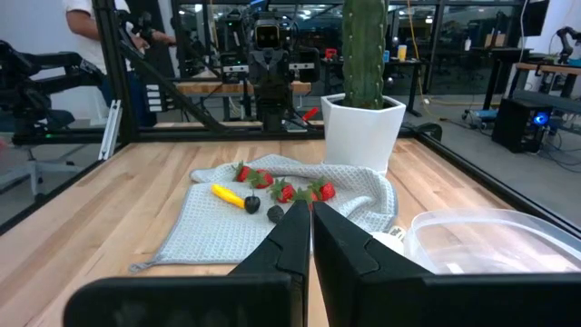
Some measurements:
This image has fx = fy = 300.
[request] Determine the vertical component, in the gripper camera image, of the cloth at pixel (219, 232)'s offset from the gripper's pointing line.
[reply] Down 0.167 m
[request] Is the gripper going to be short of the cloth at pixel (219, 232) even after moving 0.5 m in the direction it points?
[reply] Nope
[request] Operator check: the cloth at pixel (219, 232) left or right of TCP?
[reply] Left
